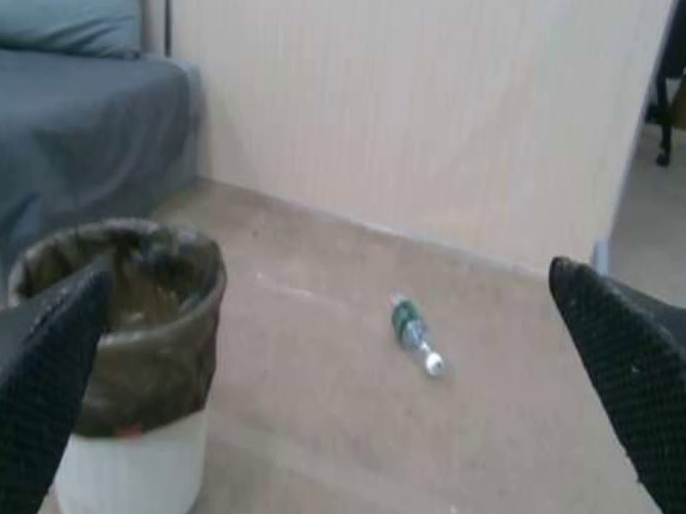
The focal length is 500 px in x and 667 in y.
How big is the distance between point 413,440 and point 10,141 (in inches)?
32.22

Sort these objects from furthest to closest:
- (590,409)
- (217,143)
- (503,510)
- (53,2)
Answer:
(217,143)
(53,2)
(590,409)
(503,510)

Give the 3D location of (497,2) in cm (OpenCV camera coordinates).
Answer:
(38.3, -48.2, 130.9)

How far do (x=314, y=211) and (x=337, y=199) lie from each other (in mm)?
82

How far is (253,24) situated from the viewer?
148.9cm

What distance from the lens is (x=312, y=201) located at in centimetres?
160.8

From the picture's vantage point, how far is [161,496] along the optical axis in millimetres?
571

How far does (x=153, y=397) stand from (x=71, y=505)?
173 mm

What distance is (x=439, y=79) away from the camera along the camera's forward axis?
4.598ft

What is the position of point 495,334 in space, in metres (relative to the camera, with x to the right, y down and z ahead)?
(0.340, 0.133, 1.178)

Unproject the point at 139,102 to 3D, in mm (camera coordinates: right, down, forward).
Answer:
(-517, -294, 1220)

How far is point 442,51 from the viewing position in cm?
137.7

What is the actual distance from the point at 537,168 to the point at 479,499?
2.740 ft

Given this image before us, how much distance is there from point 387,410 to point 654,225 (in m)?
1.585

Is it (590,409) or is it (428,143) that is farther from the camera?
(428,143)

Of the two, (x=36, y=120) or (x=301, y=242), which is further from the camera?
(x=301, y=242)

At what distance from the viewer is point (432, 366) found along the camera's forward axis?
0.977m

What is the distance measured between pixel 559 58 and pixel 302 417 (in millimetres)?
958

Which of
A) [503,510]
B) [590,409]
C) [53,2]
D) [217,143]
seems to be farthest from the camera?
[217,143]

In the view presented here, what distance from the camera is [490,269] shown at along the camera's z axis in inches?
57.19

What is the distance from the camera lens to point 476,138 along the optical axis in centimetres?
142.3

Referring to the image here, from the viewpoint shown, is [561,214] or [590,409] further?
[561,214]

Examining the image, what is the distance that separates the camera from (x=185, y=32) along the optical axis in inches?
61.15
